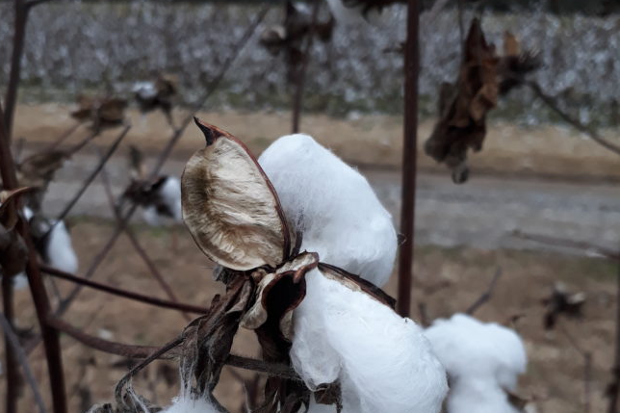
Operator: From where this photo was taken, how far away is the dried boll husk at pixel (233, 205) (m)?
Robot: 0.294 m
Operator: what is distance between the dried boll husk at pixel (233, 205) and the surface at (333, 375)
Report lengths in m.
Robot: 0.046 m
Operator: please estimate depth for the surface at (333, 375)
Report lengths in m.
Robot: 0.289 m
Operator: 0.1 m: is the surface at (373, 381) farther than that from the camera? (Y/N)
Robot: Y
Operator: Estimate depth: the surface at (302, 355). Report lengths in m.
Robot: 0.289 m
Operator: Estimate the camera's range to the surface at (290, 193). Report lengths in m.
Robot: 0.314 m
Operator: From the surface at (302, 355), how far is the surface at (373, 381) (m)?
Robot: 0.017 m
